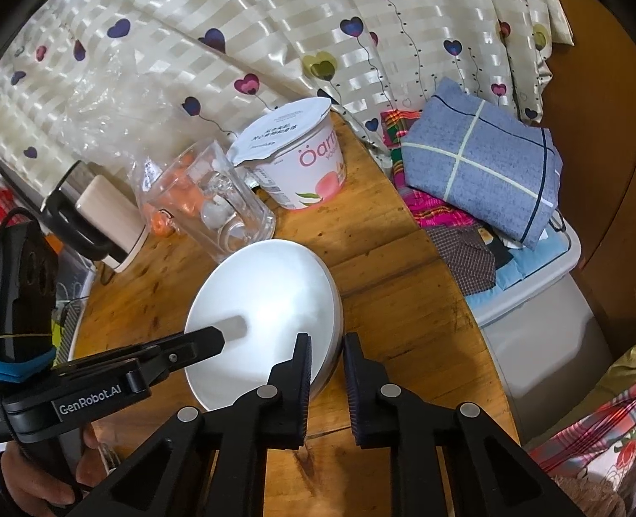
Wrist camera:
### How far away from the viewer does the spot at 351,278 sit?
201 mm

### Let me know the depth of the spot at 348,450.
129 mm

### Give the depth of the spot at 219,79 relative to the camera.
399 mm

### What is the depth value of the spot at 370,420?
66 mm

### Farther one, the spot at 465,204 or the spot at 130,423?
the spot at 465,204

### is the spot at 248,328 closer than 80 mm to the camera
no

